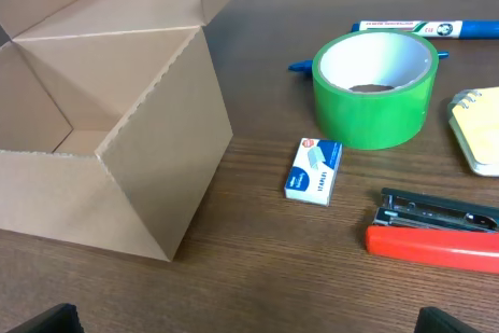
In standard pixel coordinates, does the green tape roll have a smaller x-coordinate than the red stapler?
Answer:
Yes
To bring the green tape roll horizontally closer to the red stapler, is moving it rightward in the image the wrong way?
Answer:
No
